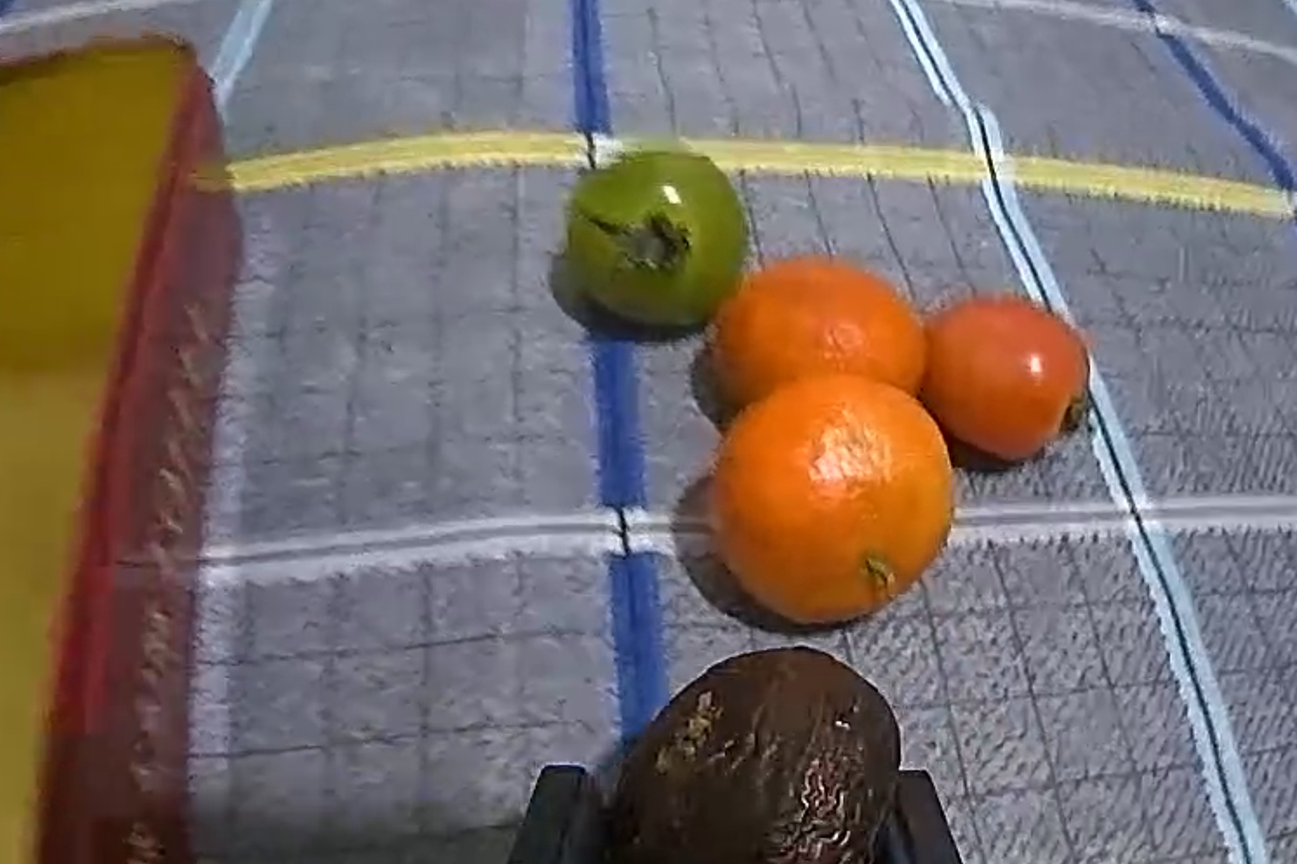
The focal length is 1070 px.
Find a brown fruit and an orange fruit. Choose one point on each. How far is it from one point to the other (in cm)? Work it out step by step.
Brown fruit: pixel (748, 805), depth ≈ 10.4 cm
Orange fruit: pixel (835, 484), depth ≈ 15.8 cm
Offset in the image plane ≈ 3.6 cm
Depth offset = 15.8 - 10.4 = 5.4 cm
Straight-line distance = √(offset in the image plane² + depth offset²) = √(3.6² + 5.4²) = 6.5 cm
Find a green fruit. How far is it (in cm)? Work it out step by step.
Pixel: (652, 249)
Edge pixels: (565, 239), (746, 239)
Span in pixels = 746 - 565 = 181 px
Physical span ≈ 3.5 cm
Depth = focal length × physical span / span in pixels = 1070 × 3.5 / 181 = 20.7 cm
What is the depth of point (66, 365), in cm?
19.3
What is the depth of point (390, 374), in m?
0.203
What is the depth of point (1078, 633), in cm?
18.9
